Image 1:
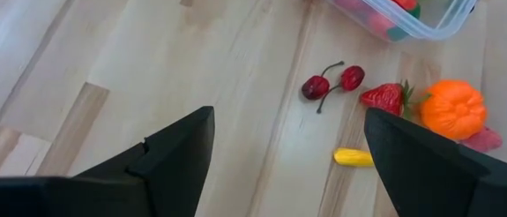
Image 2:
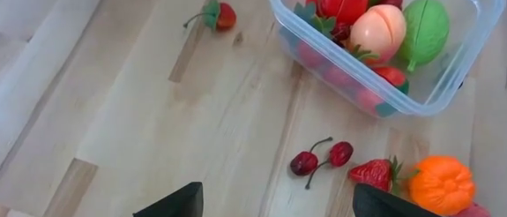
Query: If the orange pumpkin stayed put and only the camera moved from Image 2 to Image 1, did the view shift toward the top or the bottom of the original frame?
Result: the bottom
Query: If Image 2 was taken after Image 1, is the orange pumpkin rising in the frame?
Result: no
